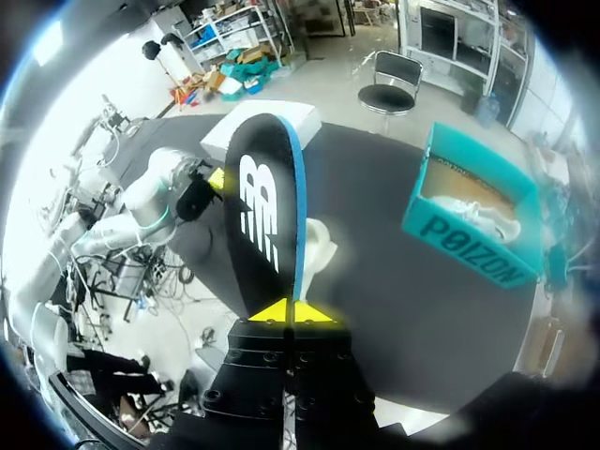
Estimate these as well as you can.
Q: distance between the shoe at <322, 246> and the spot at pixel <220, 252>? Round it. approx. 32 centimetres
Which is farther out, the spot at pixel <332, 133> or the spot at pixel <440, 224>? the spot at pixel <332, 133>
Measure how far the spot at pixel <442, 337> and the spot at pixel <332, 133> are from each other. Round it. approx. 71 centimetres
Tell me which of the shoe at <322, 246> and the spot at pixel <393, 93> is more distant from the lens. the spot at pixel <393, 93>
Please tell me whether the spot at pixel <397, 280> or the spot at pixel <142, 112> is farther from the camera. the spot at pixel <142, 112>
